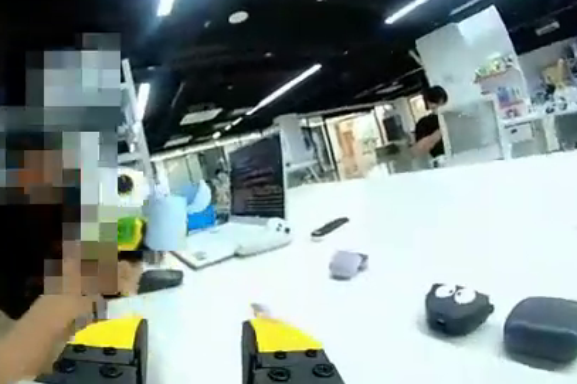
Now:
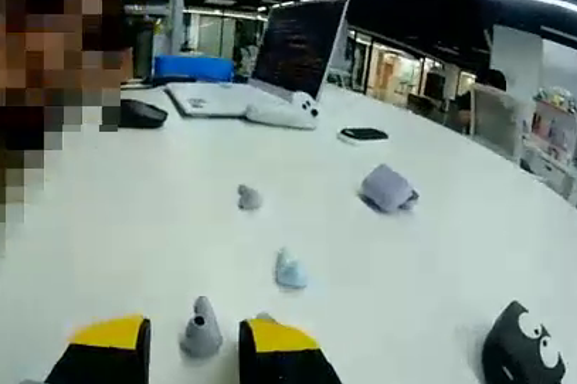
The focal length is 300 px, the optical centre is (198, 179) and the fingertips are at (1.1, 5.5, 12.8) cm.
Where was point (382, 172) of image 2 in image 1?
[337, 255]
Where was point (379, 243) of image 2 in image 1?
[348, 303]
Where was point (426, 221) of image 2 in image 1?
[378, 269]
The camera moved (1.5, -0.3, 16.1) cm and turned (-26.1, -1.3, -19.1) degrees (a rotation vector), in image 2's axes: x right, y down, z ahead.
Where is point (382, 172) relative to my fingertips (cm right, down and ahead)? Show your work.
In image 1: (337, 255)
Lens distortion: too large to triangulate
Estimated depth ≈ 25.4 cm
Right of the camera ≈ 17.9 cm
Down from the camera ≈ -0.7 cm
From the fingertips = (right, down, depth) − fingertips = (17.9, -0.7, 25.4) − (1.1, 5.5, 12.8) = (16.8, -6.2, 12.6) cm
If I closed now, would that point be between the fingertips? no
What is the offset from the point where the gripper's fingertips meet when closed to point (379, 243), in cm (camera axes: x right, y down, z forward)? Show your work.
In image 1: (348, 303)
Lens distortion: too large to triangulate
Estimated depth ≈ 19.8 cm
Right of the camera ≈ 14.0 cm
Down from the camera ≈ 4.9 cm
From the fingertips = (right, down, depth) − fingertips = (14.0, 4.9, 19.8) − (1.1, 5.5, 12.8) = (12.9, -0.6, 7.0) cm
If I closed now, would that point be between the fingertips? no
